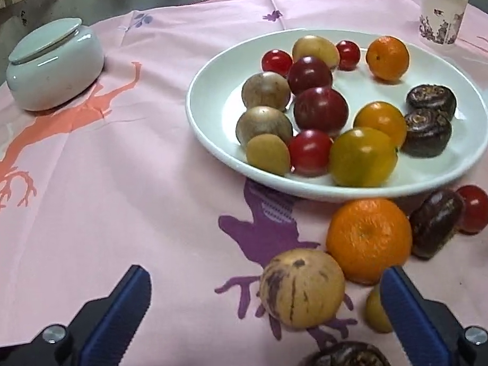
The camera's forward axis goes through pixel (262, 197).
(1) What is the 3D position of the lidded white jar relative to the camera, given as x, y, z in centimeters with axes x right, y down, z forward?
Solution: (-24.2, -13.0, 30.4)
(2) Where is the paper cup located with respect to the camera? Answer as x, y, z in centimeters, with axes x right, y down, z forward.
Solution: (22.5, -20.9, 32.3)
